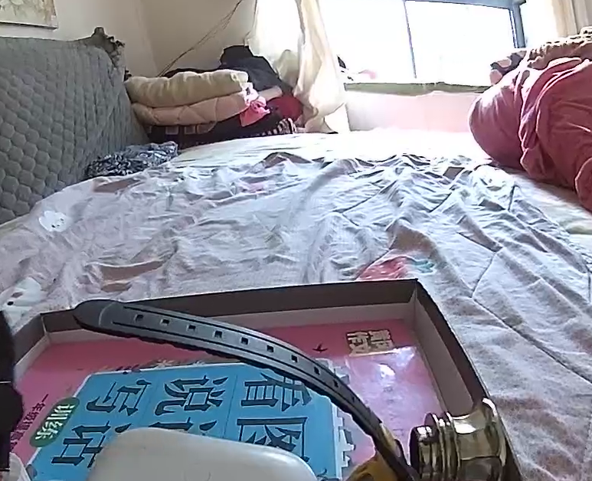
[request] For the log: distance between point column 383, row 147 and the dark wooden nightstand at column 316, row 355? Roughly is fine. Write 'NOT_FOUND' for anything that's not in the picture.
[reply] NOT_FOUND
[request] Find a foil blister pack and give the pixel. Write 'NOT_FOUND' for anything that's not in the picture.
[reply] NOT_FOUND
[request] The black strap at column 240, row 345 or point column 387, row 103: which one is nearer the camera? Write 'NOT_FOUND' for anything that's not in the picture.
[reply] the black strap at column 240, row 345
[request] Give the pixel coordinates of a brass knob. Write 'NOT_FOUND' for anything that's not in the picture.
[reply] column 462, row 449
